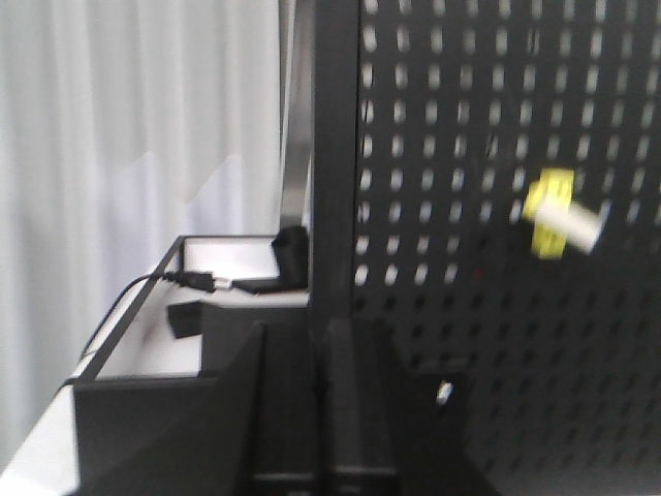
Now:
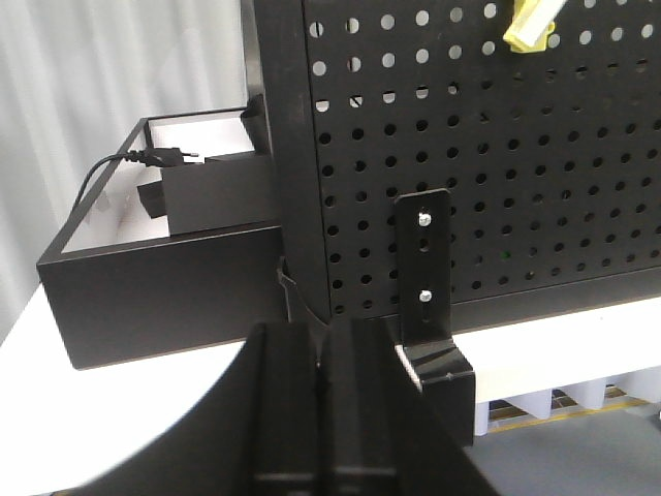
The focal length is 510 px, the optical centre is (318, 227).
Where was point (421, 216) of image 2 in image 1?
[443, 385]
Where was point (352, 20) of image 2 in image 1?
[394, 209]
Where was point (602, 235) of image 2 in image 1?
[616, 425]
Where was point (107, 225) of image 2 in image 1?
[135, 345]
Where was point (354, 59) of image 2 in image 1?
[393, 240]
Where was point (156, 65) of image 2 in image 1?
[197, 184]
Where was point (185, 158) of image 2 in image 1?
[216, 283]
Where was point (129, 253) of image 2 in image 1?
[158, 389]
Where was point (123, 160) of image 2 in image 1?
[160, 279]
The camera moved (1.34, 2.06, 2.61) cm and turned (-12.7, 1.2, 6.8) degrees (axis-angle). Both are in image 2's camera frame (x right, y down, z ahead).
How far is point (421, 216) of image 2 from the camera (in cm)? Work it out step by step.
Match in image 1: (443, 385)
Lens distortion: small
With the camera's turn undone = (443, 385) rotated by (12.7, -1.2, -6.8) degrees = (438, 253)
Parallax in y = 253 - 216 = 37 px
Pixels from centre = 253 - 227 = 26 px
Depth = (focal length · move down - pixels from centre · move ahead) / parallax = (510 · 2.06 - 26 · 2.61) / 37 = (1050.6 - 67.86) / 37 = 982.74 / 37 = 26.6 cm
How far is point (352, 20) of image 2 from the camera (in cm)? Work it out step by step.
Match in image 1: (394, 209)
Lens distortion: small
With the camera's turn undone = (394, 209) rotated by (12.7, -1.2, -6.8) degrees = (376, 85)
Parallax in y = 85 - 20 = 65 px
Pixels from centre = 85 - 227 = -142 px
Depth = (focal length · move down - pixels from centre · move ahead) / parallax = (510 · 2.06 - (-142) · 2.61) / 65 = (1050.6 - (-370.62)) / 65 = 1421.22 / 65 = 21.9 cm
